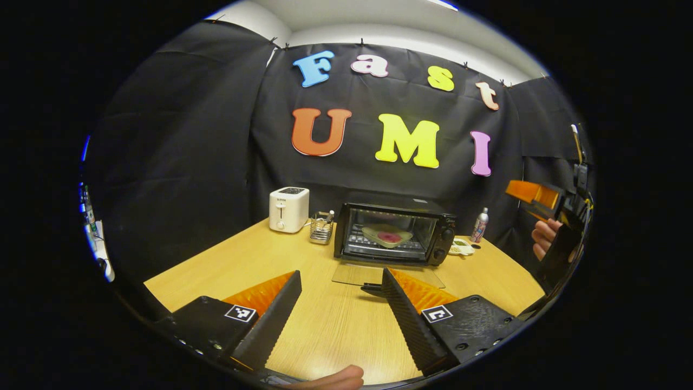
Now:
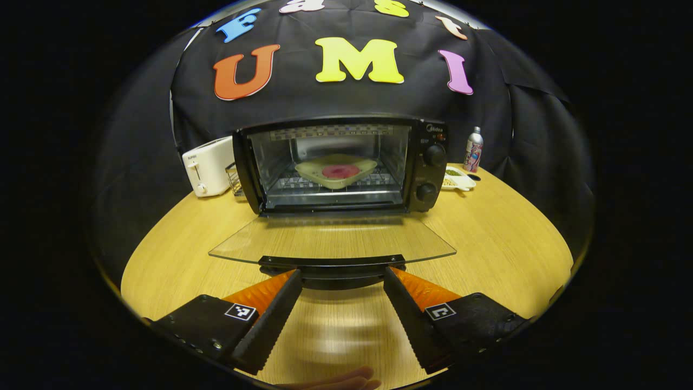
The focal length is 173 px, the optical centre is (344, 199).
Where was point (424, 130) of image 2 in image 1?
[444, 221]
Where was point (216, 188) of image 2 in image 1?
[292, 227]
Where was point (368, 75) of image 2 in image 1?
[413, 158]
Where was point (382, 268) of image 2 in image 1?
hidden
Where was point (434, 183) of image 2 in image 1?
[444, 250]
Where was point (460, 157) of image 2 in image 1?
[469, 230]
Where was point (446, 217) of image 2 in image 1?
[450, 271]
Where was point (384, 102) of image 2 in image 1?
[421, 184]
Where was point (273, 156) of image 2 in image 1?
[351, 220]
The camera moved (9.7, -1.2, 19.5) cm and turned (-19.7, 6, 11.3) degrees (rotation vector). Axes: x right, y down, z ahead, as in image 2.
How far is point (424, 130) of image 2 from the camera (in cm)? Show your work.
In image 1: (444, 221)
Lens distortion: too large to triangulate
Depth by eye ≈ 19.0 cm
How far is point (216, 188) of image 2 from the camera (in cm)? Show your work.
In image 1: (292, 227)
Lens distortion: too large to triangulate
Depth by eye ≈ 35.5 cm
